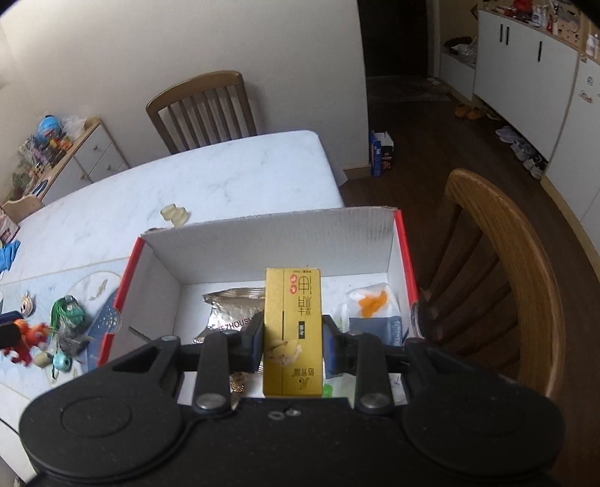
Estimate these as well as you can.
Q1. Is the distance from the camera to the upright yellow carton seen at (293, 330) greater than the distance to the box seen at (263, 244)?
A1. no

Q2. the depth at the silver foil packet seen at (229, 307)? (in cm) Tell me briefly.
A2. About 28.1 centimetres.

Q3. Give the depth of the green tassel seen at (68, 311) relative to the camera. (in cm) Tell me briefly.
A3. 33.3 centimetres.

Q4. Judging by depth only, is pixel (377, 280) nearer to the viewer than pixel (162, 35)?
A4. yes

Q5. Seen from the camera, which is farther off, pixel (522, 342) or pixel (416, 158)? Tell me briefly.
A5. My answer is pixel (416, 158).

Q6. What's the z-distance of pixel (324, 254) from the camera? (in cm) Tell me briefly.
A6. Roughly 29.9 centimetres from the viewpoint.

